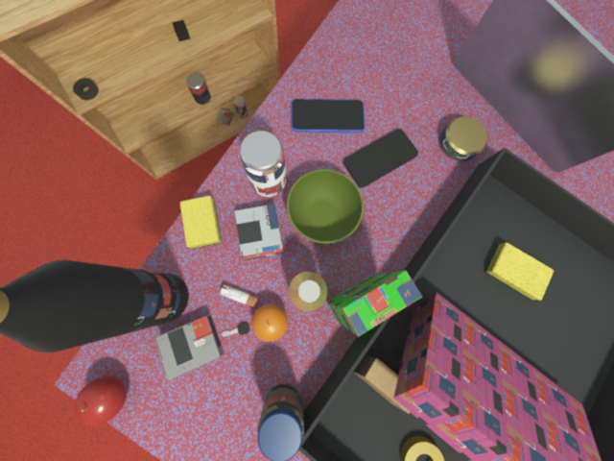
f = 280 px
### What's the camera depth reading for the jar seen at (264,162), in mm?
about 426 mm

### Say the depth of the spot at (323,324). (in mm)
about 506 mm

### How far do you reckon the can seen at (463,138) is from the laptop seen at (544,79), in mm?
about 147 mm

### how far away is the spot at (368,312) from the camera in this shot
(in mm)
about 347 mm

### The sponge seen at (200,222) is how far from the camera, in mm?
about 505 mm

